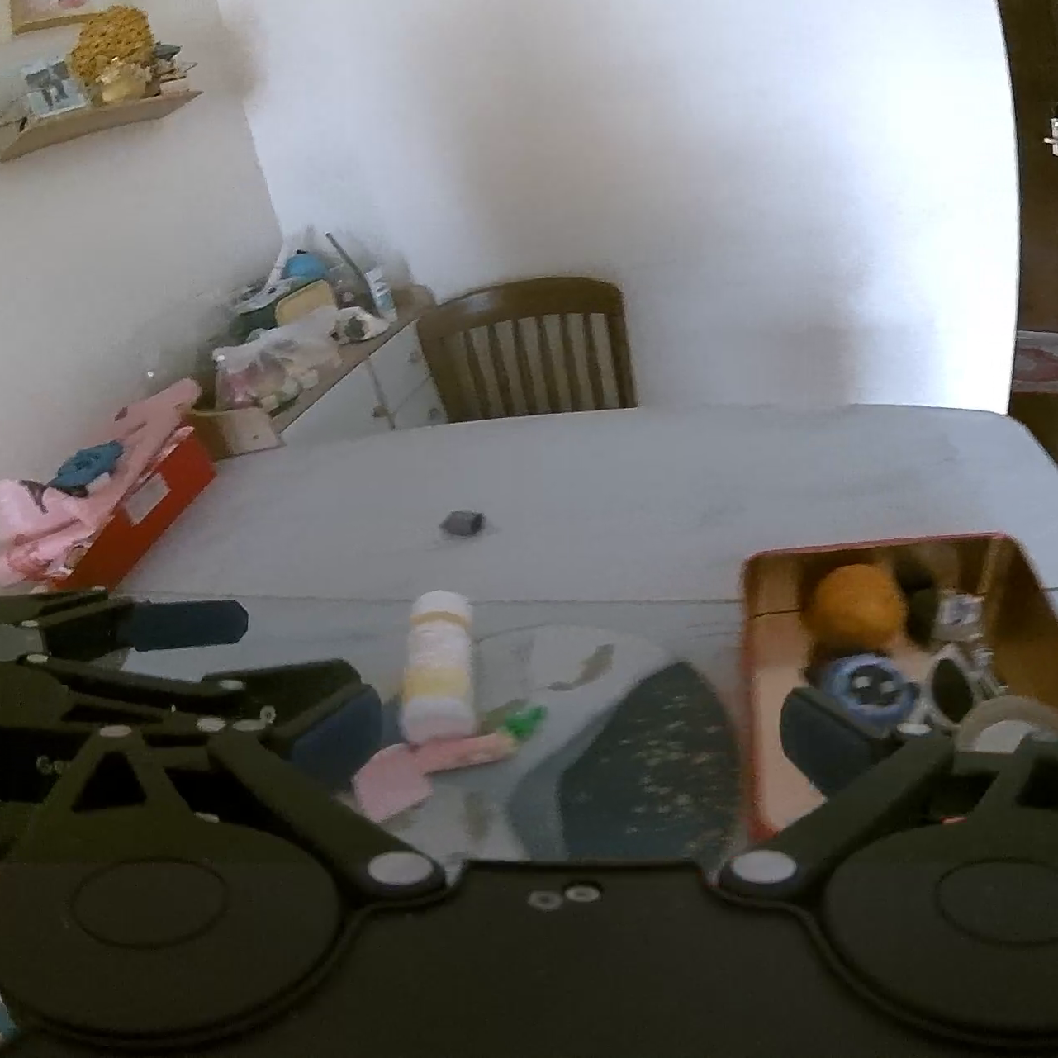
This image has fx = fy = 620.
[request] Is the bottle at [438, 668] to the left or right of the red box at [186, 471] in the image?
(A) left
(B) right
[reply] B
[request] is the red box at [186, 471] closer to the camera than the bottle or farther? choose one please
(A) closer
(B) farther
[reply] B
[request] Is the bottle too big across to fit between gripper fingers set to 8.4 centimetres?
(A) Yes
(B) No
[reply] B
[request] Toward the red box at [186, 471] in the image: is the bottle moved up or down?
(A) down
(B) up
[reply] B
